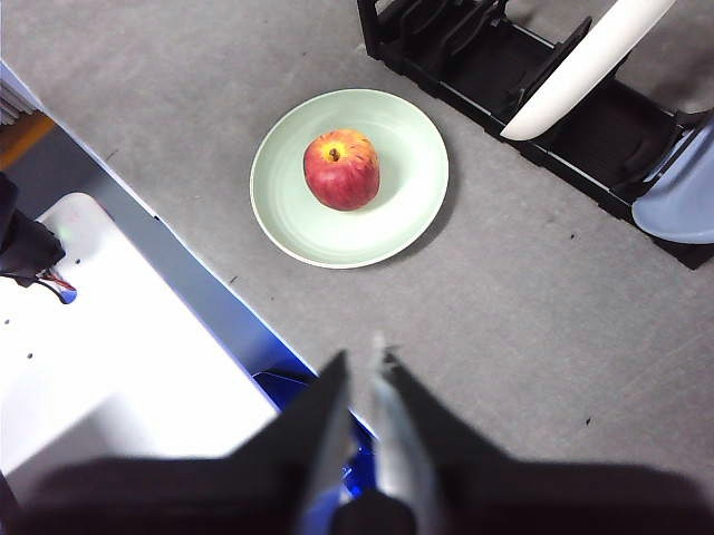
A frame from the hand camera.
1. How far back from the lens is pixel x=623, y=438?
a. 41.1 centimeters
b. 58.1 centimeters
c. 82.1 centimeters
a
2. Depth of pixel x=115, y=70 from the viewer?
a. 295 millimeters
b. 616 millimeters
b
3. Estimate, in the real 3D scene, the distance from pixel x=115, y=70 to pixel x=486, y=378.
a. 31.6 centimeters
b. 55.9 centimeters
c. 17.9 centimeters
b
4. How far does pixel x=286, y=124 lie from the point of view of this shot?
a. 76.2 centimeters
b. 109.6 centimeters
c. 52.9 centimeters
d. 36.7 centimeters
c
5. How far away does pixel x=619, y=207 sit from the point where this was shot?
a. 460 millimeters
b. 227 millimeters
a
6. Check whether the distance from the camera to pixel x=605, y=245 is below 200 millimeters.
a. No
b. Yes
a
